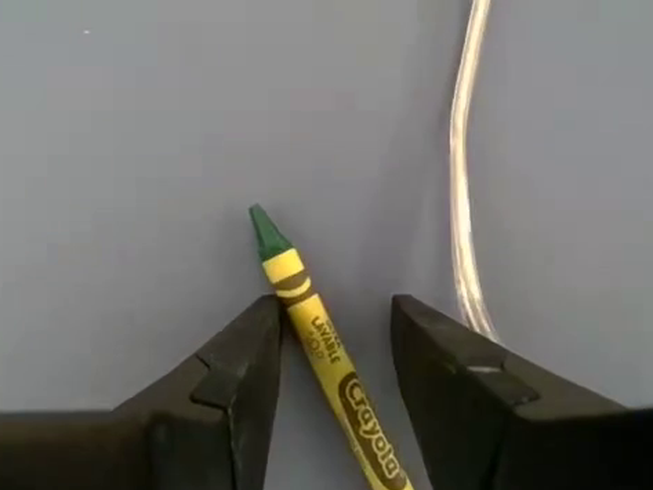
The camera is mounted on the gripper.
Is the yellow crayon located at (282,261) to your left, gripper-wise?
Yes.
